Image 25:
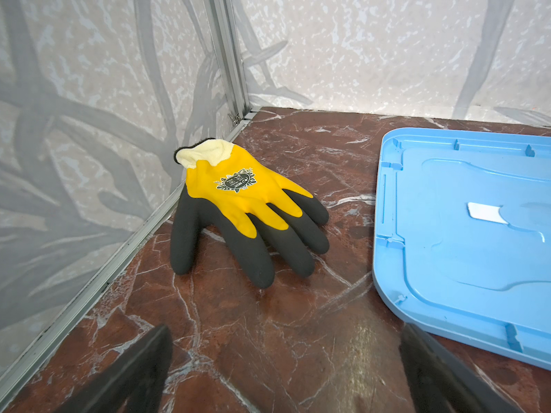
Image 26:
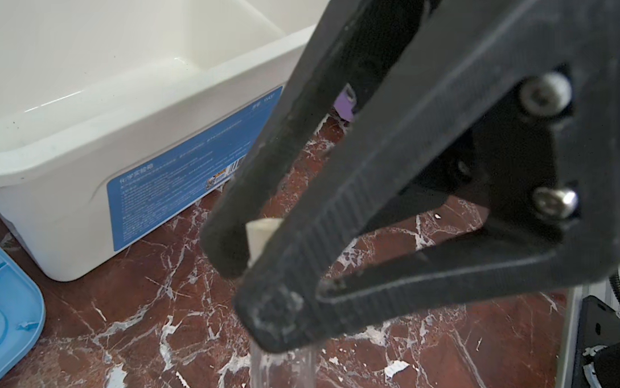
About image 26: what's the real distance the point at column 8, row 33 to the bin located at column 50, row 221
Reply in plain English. I get 214 mm.
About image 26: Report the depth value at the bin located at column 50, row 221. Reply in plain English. The camera is 231 mm from the bin located at column 50, row 221.
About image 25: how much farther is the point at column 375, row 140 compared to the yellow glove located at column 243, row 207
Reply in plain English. My estimate is 103 mm.
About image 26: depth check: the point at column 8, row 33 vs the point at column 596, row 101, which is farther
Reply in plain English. The point at column 8, row 33, by depth.
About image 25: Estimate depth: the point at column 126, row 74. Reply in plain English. It's roughly 285 mm from the lens.
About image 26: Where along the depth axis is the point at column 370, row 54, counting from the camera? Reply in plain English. About 101 mm.
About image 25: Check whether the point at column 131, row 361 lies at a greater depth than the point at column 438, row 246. no
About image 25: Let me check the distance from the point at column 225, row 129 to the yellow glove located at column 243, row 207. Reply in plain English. That's roughly 306 mm.
